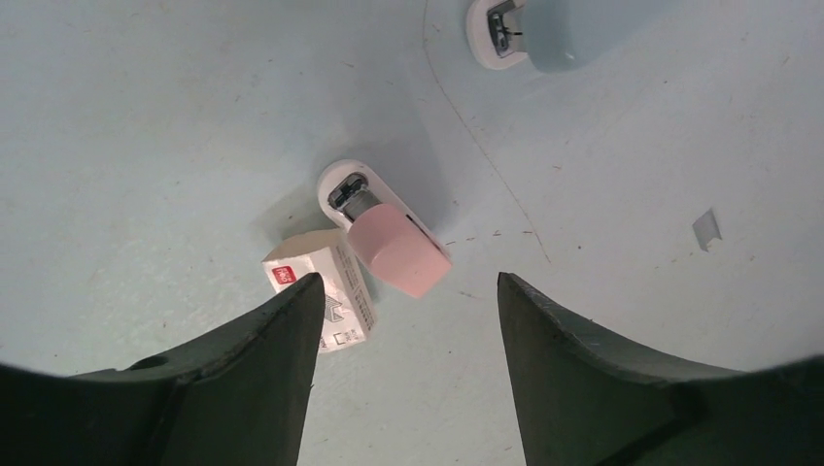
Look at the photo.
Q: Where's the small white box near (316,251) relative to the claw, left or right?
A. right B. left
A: B
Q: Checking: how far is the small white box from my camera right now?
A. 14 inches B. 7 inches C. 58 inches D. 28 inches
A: B
